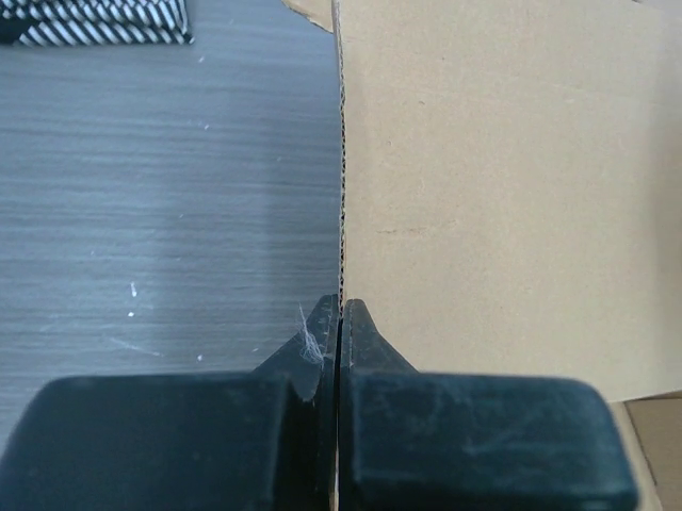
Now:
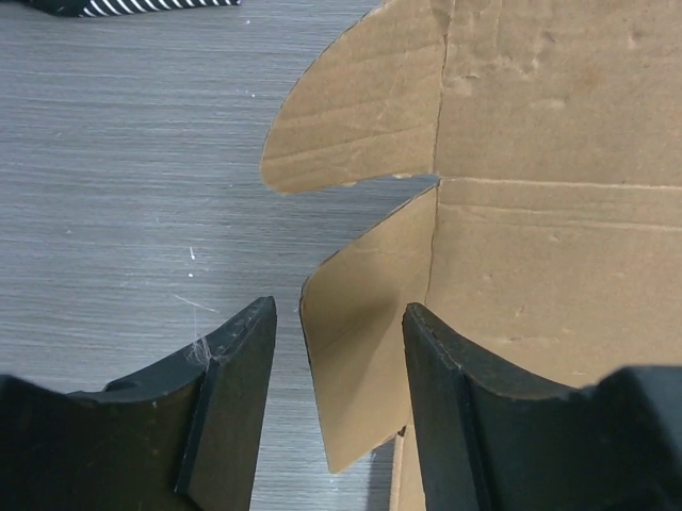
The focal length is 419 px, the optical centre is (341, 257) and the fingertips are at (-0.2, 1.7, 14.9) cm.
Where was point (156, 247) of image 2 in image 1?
[89, 284]
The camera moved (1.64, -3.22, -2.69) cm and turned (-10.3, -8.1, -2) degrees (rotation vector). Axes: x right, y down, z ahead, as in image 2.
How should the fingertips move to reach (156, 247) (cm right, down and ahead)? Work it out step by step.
Same point in image 1: (89, 284)
Lens distortion: small
Corrected for the turn = (89, 284) rotated by (10.3, 8.1, 2) degrees = (163, 202)
Disparity in y = 202 - 247 = -45 px
Pixels from centre = 202 - 257 = -55 px
Depth = (focal length * move down - pixels from centre * move ahead) / disparity = (419 * (-3.22) - (-55) * (-2.69)) / (-45) = (-1349.18 - 147.95) / (-45) = -1497.13 / (-45) = 33.3 cm
Right of the camera: about -14.9 cm
Down from the camera: about -0.8 cm
Offset = (right, down, depth) - fingertips = (-14.9, -0.8, 33.3) - (-0.2, 1.7, 14.9) = (-14.7, -2.5, 18.4) cm
Is that point where the fingertips would close? no
